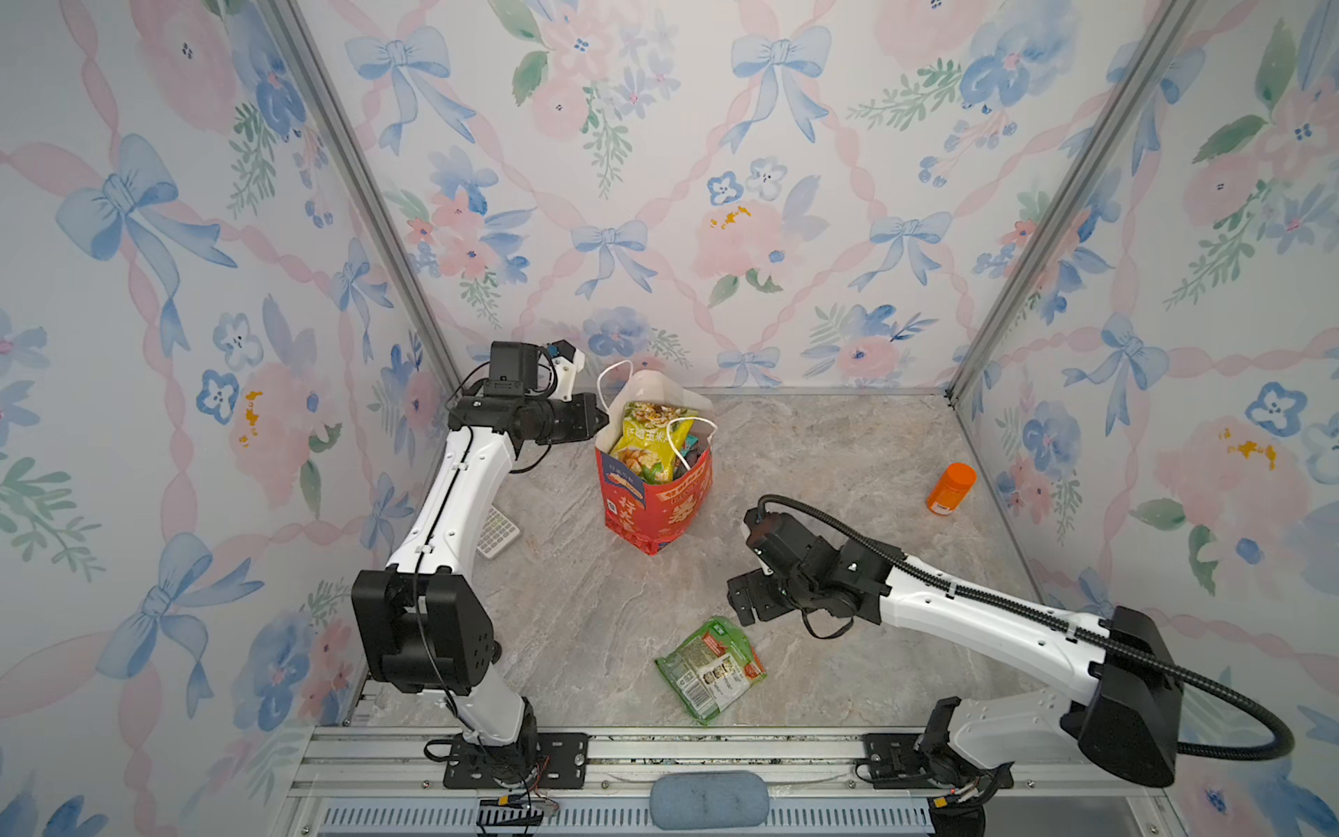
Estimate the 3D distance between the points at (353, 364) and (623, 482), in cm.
50.0
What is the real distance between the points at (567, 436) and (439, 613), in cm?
34.7
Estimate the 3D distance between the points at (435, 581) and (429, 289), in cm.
80.0
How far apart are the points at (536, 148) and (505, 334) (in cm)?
40.8
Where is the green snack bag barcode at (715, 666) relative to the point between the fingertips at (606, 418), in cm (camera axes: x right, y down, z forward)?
17.4, 39.5, -0.8
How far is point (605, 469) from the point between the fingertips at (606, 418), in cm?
8.2
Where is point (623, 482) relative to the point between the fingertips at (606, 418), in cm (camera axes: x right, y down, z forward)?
2.9, 10.1, -1.1
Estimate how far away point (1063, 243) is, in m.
0.937
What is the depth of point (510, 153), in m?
0.870
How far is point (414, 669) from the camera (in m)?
0.464
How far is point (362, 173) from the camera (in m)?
0.856
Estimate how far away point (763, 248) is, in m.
1.002
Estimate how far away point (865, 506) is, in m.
1.039
